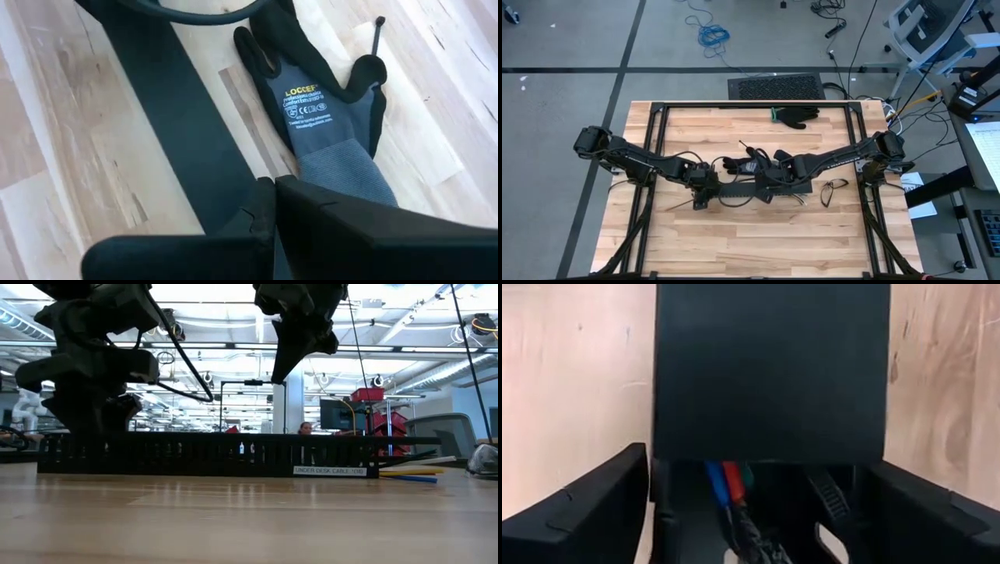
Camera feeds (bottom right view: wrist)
The left/right displacement of the ridged strap at column 829, row 498 relative to the tool tip is 0.018m to the right.
